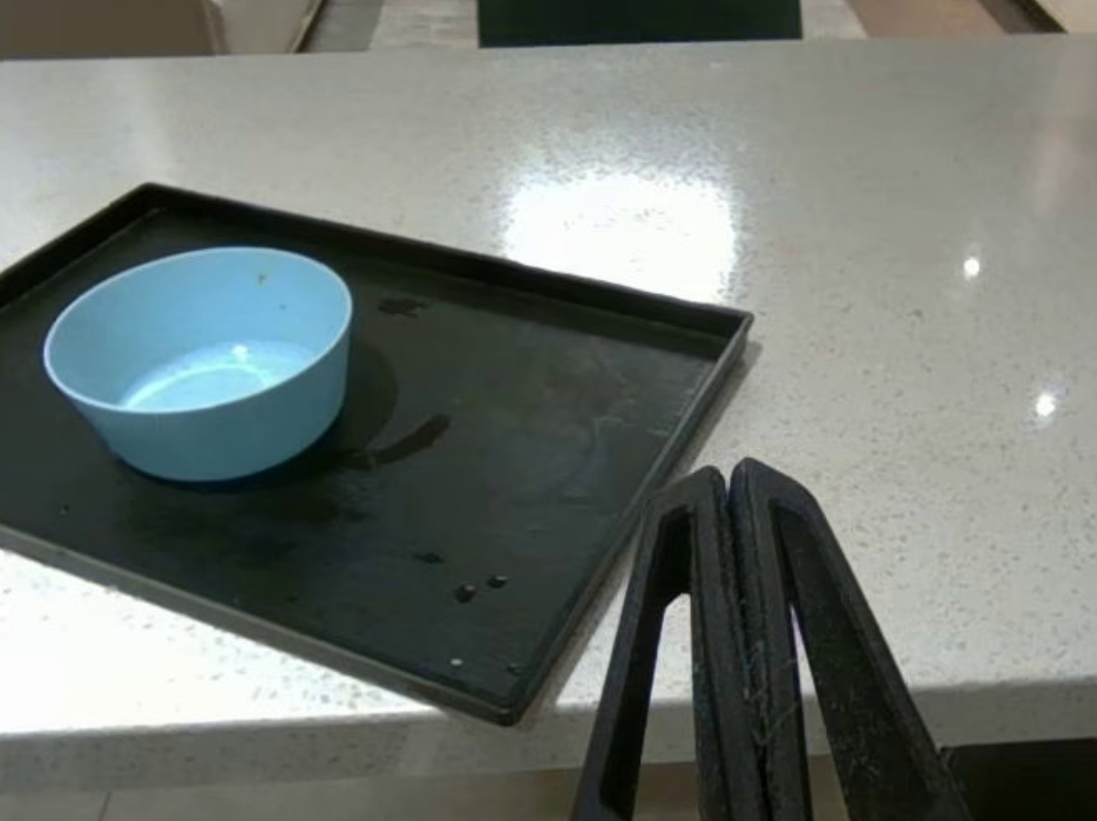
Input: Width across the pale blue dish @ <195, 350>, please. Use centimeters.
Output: 12.1
